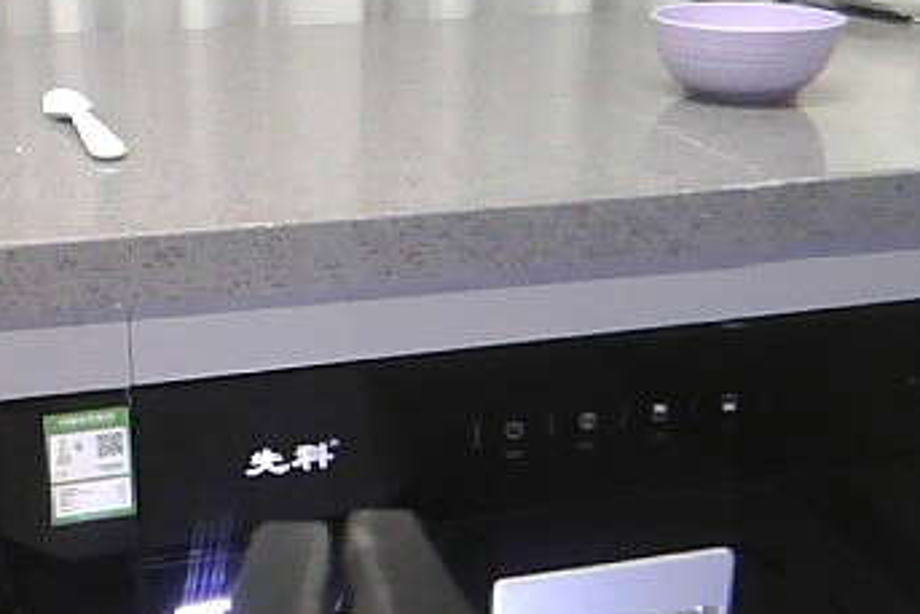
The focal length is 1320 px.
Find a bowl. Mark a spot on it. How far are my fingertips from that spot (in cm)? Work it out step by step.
Where the fingertips would meet: pixel (331, 601), depth ~ 12.0 cm
Bowl: pixel (741, 52), depth ~ 90.4 cm
Ahead = object depth - fingertip depth = 90.4 - 12.0 = 78.4 cm
Right of the fingertips ~ 28.0 cm
Down from the fingertips ~ -17.8 cm
Total distance = sqrt(ahead**2 + right**2 + down**2) = sqrt(78.4**2 + 28.0**2 + (-17.8)**2) = 85.1 cm
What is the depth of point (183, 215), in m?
0.697
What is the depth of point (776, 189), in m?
0.750
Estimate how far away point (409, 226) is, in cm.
70.1
